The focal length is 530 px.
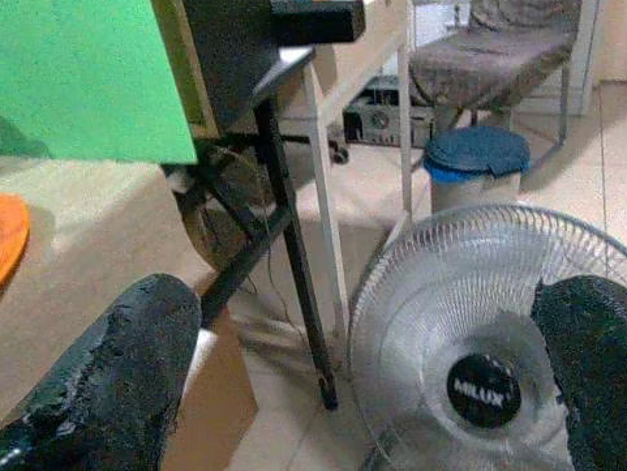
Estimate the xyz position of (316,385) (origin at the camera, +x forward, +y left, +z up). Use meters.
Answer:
(1.034, -0.006, -0.297)

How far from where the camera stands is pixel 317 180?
2.750ft

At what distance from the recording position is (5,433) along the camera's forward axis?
61 millimetres

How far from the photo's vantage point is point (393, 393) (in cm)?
69.0

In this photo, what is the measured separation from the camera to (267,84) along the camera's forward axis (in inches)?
24.48

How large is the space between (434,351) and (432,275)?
0.306 ft

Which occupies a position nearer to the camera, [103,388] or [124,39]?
[103,388]

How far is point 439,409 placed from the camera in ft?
2.08

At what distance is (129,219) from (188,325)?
0.34m

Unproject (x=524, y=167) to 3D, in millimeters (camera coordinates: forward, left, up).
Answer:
(1104, -449, 143)

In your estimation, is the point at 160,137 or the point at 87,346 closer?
the point at 87,346

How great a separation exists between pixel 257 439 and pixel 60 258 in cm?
70.0

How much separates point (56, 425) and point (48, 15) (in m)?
0.40

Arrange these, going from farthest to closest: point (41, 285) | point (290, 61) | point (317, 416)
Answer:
point (317, 416)
point (290, 61)
point (41, 285)

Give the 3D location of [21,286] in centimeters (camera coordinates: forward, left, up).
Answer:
(33.6, 18.3, -3.2)

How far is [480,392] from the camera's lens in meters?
0.58

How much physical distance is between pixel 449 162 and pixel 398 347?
574 mm

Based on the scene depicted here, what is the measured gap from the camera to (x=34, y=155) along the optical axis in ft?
1.57

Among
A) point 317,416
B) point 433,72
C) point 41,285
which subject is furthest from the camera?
point 433,72

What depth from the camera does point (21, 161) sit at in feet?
1.57

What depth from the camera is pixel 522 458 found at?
596mm

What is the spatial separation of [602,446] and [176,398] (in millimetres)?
66

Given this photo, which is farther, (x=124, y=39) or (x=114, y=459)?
(x=124, y=39)
